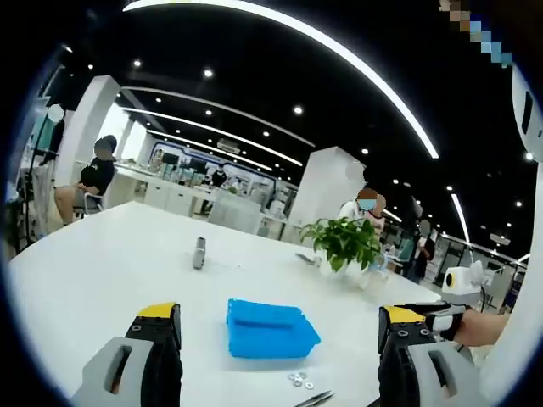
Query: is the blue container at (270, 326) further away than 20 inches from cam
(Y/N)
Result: N
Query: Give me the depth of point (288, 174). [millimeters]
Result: about 5059 millimeters
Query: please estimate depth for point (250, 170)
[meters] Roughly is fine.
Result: about 5.08 meters
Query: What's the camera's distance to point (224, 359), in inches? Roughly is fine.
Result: about 9 inches
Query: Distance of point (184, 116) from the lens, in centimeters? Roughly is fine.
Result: about 371 centimeters
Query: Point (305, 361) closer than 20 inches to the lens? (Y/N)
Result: Y
